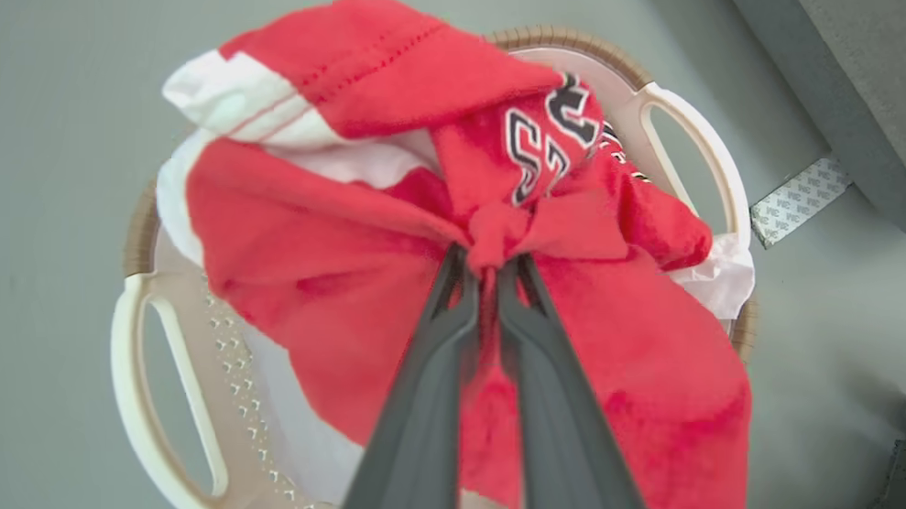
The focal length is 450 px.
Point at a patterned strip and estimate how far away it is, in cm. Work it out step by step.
Position in the image: (799, 199)
Edge pixels: (785, 182), (811, 218)
Size in the image = sqrt((811 - 785)^2 + (218 - 182)^2) = 44 px
Real size ≈ 4.3 cm
Distance from the camera = focal length * real size / size in the image = 450 * 4.3 / 44 = 44.0 cm
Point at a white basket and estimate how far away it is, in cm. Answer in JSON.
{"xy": [127, 388], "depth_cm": 18.1}
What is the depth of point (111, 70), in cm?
36.9
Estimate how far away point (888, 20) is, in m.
0.295
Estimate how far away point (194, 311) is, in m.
0.238
